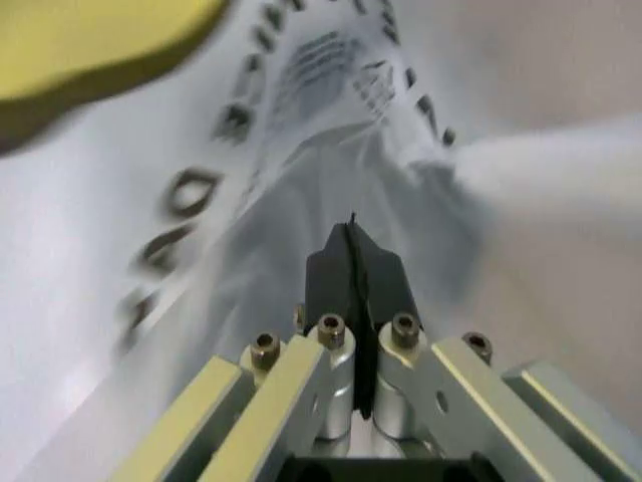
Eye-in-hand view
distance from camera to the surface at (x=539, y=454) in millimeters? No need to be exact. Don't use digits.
Fifty-seven millimetres.
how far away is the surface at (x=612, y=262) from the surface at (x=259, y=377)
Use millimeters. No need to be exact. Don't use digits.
Three hundred twenty millimetres.
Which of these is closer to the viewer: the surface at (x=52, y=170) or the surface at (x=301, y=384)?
The surface at (x=301, y=384).
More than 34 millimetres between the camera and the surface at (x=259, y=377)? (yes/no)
Yes.
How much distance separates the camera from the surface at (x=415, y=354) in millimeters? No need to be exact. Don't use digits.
Eighty-six millimetres.
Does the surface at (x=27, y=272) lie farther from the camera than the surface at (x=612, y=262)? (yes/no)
No.
